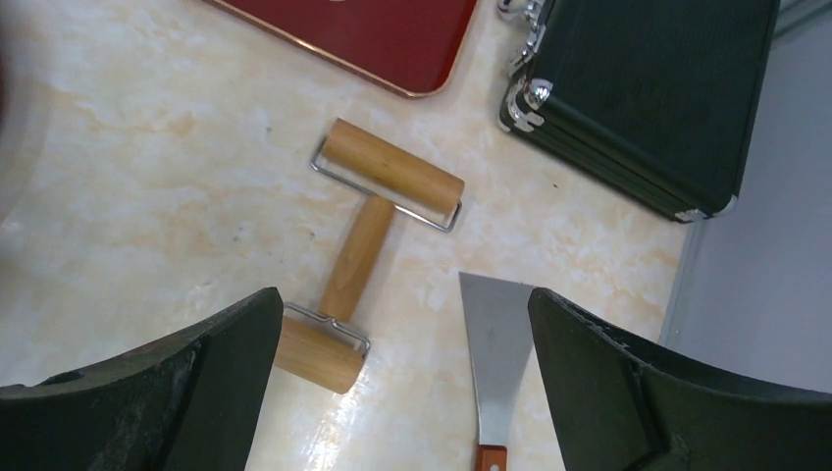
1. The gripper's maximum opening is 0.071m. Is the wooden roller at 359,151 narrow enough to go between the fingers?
yes
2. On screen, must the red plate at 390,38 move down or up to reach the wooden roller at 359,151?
down
